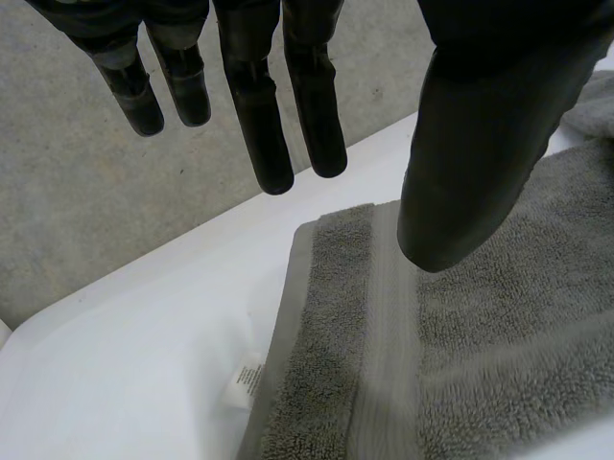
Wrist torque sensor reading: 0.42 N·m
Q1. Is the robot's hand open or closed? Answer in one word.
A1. Open

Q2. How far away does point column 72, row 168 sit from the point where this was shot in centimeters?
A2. 59.1 cm

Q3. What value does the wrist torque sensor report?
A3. The wrist torque sensor reports 0.42 N·m.

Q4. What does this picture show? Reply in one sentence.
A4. Black robotic fingers reach down over a grey towel with a small white tag, lying on a smooth white surface above a grey floor.

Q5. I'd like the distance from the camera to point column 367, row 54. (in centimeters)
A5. 74.6 cm

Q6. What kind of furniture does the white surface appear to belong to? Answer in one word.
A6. Table

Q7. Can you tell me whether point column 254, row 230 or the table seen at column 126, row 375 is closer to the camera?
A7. the table seen at column 126, row 375

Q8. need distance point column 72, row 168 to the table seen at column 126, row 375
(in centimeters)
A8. 39.5 cm

